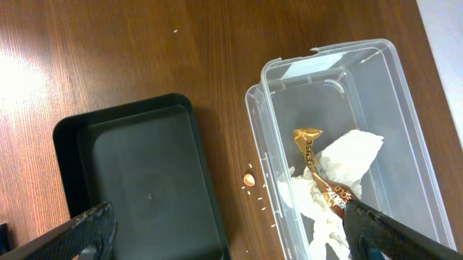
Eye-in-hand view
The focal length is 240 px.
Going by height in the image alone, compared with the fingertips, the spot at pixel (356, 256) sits lower.
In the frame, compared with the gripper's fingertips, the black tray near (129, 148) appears higher.
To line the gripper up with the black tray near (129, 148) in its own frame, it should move 15.5 centimeters to the left and 10.7 centimeters down.
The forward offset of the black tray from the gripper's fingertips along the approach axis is 23.4 centimeters.
